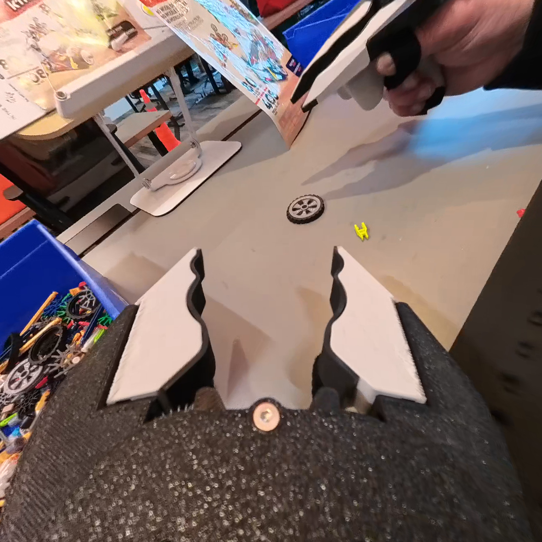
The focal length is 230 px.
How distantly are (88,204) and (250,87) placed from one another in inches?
49.15

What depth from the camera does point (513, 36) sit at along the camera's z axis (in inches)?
7.53

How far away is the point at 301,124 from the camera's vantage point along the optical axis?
0.41m

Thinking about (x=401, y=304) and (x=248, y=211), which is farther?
(x=248, y=211)

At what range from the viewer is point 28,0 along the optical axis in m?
0.29

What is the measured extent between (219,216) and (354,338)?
0.30m

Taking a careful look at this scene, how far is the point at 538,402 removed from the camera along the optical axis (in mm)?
110

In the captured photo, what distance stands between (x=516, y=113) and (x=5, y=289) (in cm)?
63.1

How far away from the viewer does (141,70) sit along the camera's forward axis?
32.4cm

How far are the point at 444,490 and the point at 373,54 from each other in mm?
274

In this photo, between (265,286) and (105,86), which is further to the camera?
(105,86)

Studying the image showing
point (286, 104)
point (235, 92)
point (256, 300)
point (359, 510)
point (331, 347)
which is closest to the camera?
point (359, 510)

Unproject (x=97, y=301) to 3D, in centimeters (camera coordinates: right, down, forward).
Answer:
(-21.0, 3.7, 27.4)

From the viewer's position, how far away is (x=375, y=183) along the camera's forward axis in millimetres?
266

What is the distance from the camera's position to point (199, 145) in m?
0.49

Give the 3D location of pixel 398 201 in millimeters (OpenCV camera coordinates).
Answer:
(133, -72, 238)

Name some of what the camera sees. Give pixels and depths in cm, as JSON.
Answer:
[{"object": "grey table", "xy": [264, 264], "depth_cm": 25.1}]

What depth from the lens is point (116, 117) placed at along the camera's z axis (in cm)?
435.1
